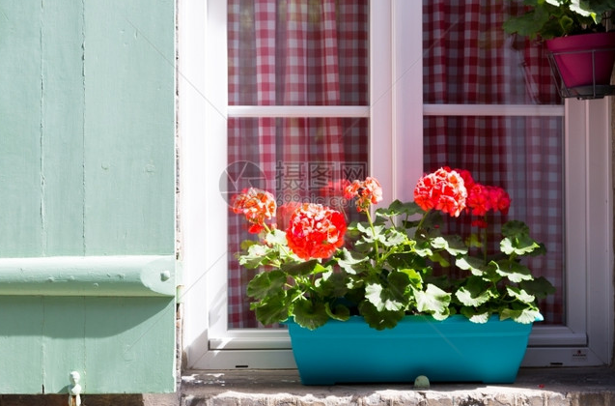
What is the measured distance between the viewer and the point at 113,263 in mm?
2105

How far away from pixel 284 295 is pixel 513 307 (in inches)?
23.6

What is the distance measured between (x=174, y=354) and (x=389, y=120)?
0.91 meters

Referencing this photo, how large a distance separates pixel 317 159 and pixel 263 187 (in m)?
0.18

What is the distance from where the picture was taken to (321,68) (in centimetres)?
256

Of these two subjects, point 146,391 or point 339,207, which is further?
point 339,207

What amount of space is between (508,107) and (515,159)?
155mm

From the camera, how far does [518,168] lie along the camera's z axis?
2.58 meters

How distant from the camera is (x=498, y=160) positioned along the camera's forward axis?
257 centimetres

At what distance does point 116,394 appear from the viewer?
225 cm

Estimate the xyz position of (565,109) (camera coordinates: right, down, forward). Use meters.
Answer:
(0.76, -0.27, 2.56)

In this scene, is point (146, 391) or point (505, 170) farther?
point (505, 170)

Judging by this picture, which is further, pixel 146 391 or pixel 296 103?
pixel 296 103

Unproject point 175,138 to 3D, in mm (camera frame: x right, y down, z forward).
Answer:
(-326, -158, 2138)

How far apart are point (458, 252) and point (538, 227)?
1.27 feet

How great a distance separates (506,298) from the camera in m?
2.35

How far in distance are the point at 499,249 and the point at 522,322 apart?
0.36 meters

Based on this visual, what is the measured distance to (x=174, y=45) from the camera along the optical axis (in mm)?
2128

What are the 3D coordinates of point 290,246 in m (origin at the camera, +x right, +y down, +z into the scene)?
(-0.04, 0.11, 2.18)

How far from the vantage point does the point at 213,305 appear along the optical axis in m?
2.50

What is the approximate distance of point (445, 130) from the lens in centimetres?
257
